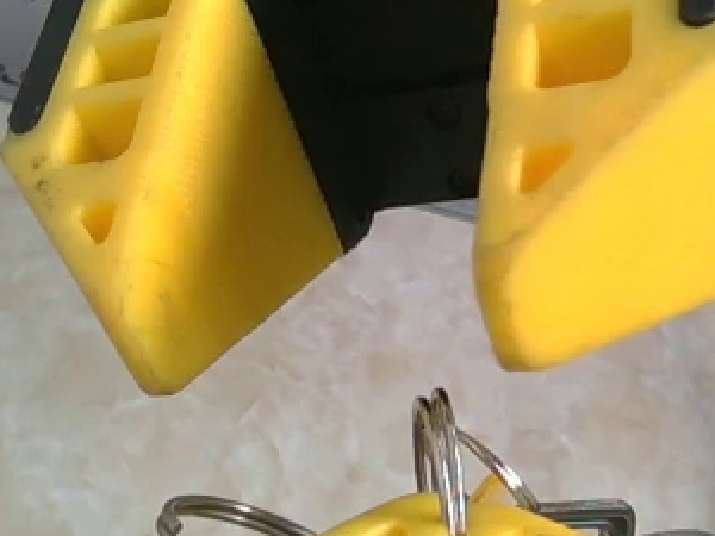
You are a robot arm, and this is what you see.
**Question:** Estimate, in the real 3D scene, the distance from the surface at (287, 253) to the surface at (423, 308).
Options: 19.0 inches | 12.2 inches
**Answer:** 19.0 inches

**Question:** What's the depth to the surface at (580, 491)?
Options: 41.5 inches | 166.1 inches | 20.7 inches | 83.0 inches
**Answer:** 20.7 inches

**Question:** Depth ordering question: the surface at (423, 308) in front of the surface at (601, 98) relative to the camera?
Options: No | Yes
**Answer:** No

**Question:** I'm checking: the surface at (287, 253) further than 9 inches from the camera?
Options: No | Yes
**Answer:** No

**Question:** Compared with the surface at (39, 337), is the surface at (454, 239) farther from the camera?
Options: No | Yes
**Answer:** Yes

